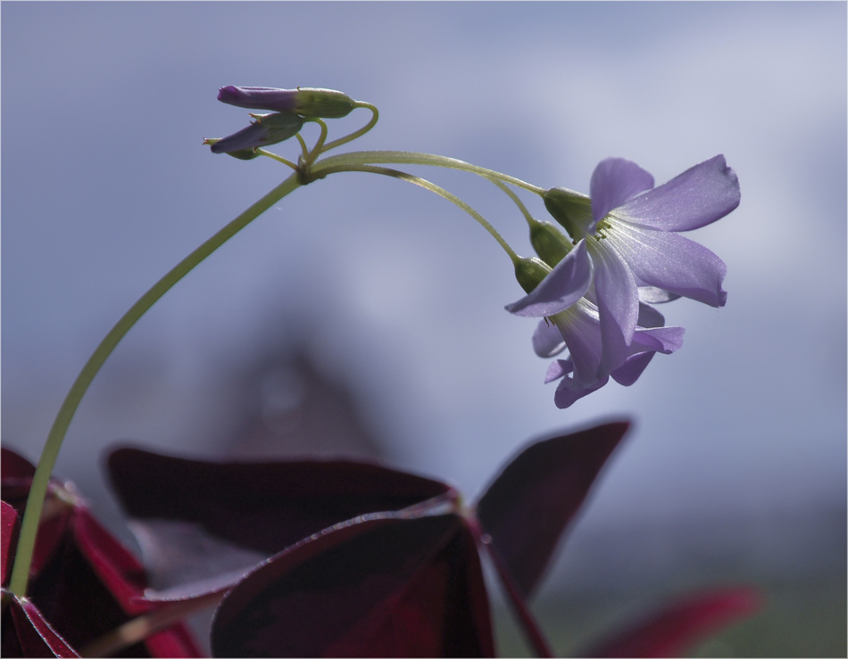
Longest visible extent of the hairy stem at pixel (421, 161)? 2.5 cm.
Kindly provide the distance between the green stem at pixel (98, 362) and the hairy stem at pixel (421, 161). I get 4.5 cm.
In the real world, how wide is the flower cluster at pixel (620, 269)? 3.2 cm, roughly.
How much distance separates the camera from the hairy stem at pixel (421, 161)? 10.8 cm from the camera.
